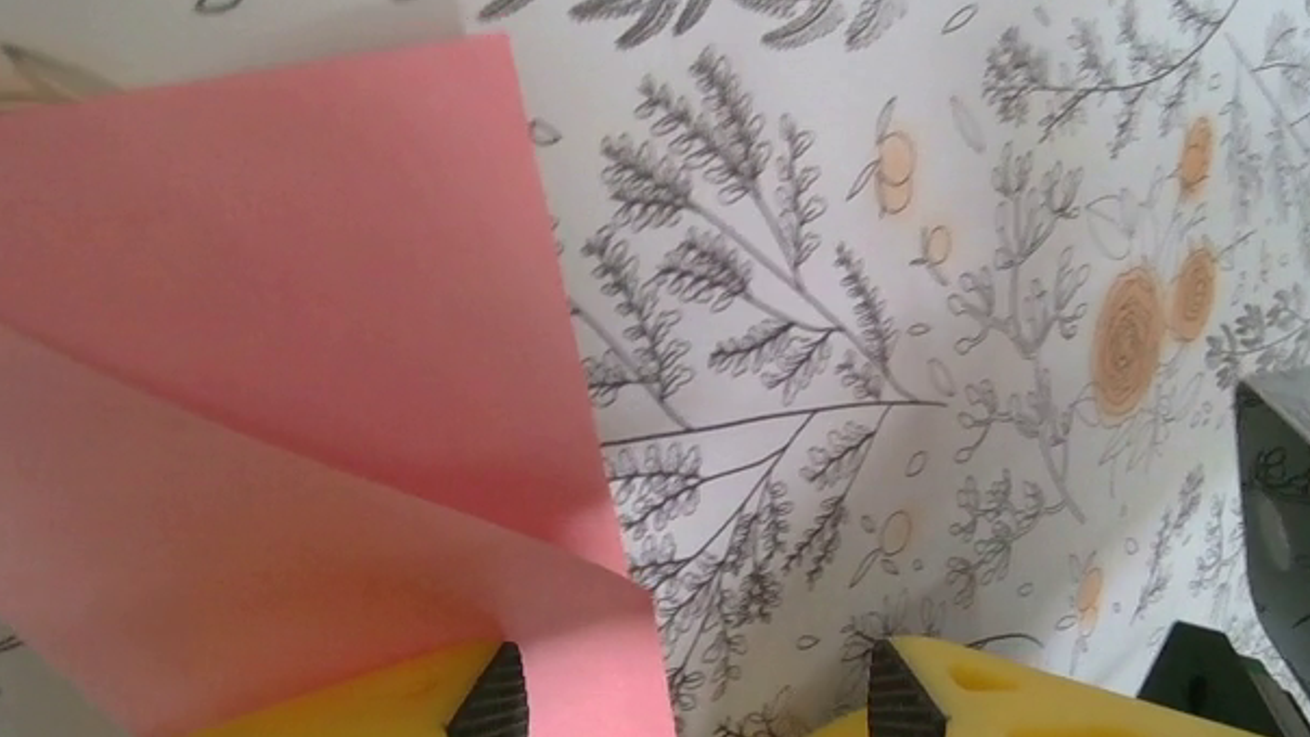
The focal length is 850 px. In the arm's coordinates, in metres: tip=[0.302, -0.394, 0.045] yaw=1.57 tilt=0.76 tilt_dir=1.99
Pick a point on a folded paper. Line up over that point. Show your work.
Folded paper: at (263, 343)
Going straight down, the gripper lands at: (628, 633)
Gap right in the picture ≈ -0.038 m
Gap up in the picture ≈ 0.039 m
Picture right, in the arm's axes = (cos(yaw), sin(yaw)) = (cos(1.57), sin(1.57)) = (0.001, 1.000)
Picture up, in the arm's axes = (-sin(yaw), cos(yaw)) = (-1.000, 0.001)
Move = gap right * picture right + gap up * picture up = -0.038 * (0.001, 1.000) + 0.039 * (-1.000, 0.001) = (-0.039, -0.038) m
Target = tip + move = (0.302, -0.394) + (-0.039, -0.038) = (0.263, -0.432) m
Distance to move = sqrt((-0.039)^2 + (-0.038)^2) = 0.054 m
Lined up before the move (within 0.02 m)? 0.054 >= 0.02, so no
